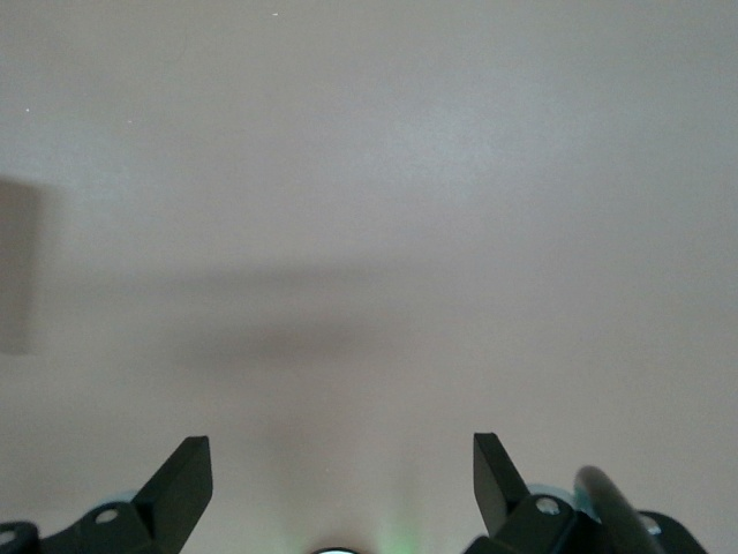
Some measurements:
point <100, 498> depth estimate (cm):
71.1
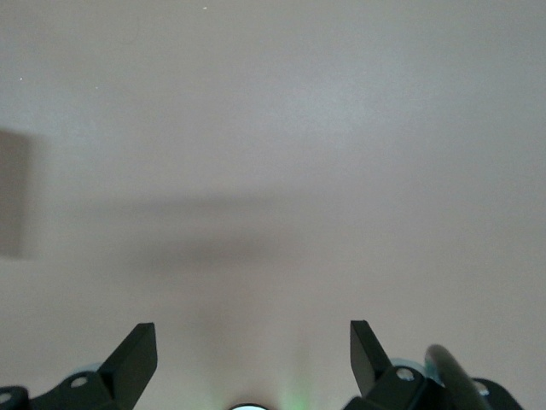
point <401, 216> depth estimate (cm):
62.7
